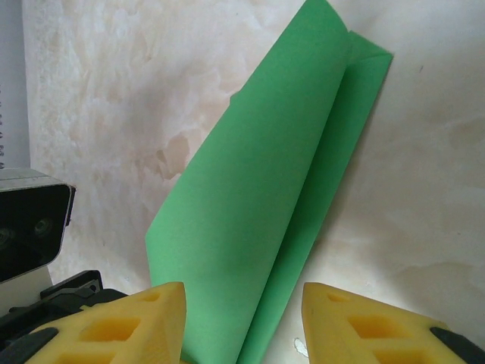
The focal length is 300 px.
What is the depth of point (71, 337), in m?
0.061
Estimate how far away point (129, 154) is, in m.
0.239
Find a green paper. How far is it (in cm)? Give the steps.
Location: (233, 233)
Edge pixels: (195, 154), (327, 211)
Size in pixels = √((327 - 195)² + (211 - 154)²) = 144 px
Real size ≈ 5.4 cm
Depth = focal length × real size / size in pixels = 300 × 5.4 / 144 = 11.2 cm
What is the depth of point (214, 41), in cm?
15.6
